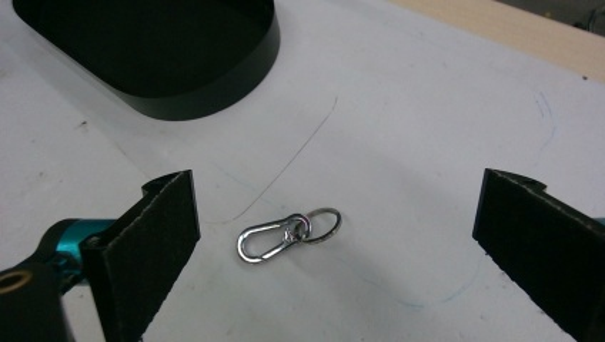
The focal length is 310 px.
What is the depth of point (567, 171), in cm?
19.1
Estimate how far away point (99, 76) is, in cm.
24.0
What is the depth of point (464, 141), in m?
0.21
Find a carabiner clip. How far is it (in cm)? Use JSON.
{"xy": [294, 224], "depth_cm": 19.2}
